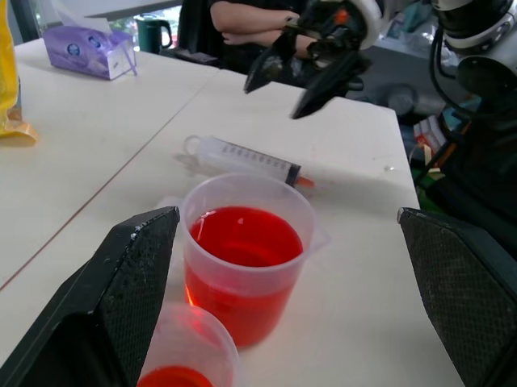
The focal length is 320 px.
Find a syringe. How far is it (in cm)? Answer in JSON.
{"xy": [227, 156], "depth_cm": 40.7}
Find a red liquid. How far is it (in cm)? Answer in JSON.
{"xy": [243, 235], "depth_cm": 25.0}
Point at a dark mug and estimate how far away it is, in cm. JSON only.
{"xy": [149, 27], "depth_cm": 120.8}
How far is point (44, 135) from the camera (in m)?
0.384
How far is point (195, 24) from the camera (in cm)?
104.8
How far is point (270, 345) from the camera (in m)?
0.238
